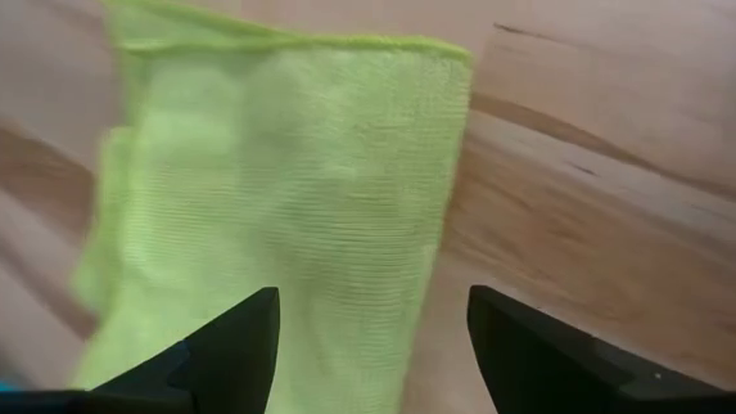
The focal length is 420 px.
the lime towel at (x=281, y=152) sideways correction	3.1 centimeters left
Wrist camera up/down from the tool axis toward the lime towel	up
tool tip to the lime towel along axis	5.8 centimeters
